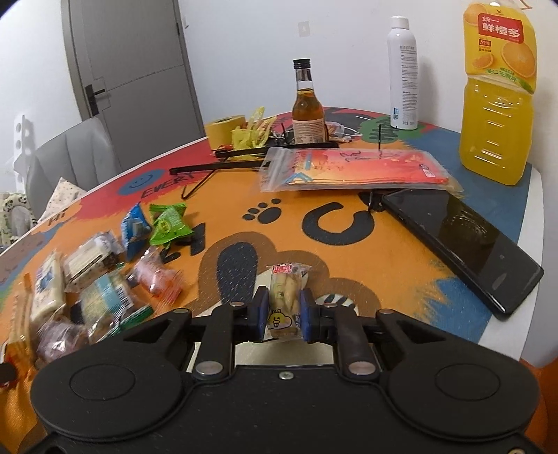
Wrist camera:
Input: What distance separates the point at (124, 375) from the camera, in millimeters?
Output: 47 mm
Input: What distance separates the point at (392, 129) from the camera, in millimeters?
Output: 462 mm
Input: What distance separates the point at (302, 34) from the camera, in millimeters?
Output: 669 mm
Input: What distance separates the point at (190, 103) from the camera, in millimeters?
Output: 1745 mm
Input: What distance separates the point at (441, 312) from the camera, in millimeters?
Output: 148 mm
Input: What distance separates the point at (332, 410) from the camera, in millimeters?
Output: 44 mm
